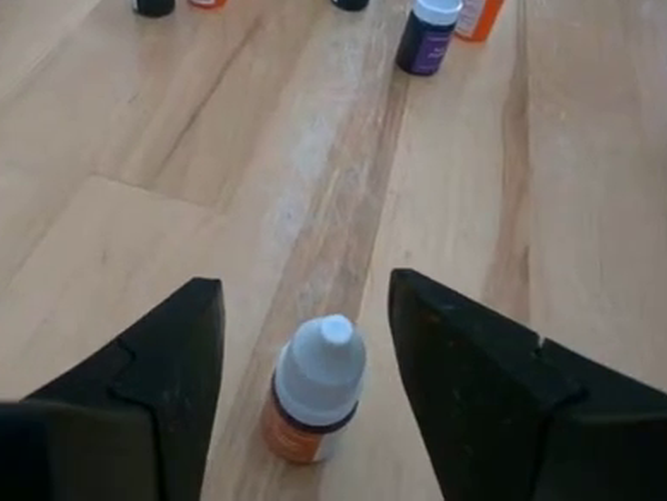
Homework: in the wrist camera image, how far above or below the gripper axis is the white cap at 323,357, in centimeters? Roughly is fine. 1 cm down
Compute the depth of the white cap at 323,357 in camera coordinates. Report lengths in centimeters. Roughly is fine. 10 cm
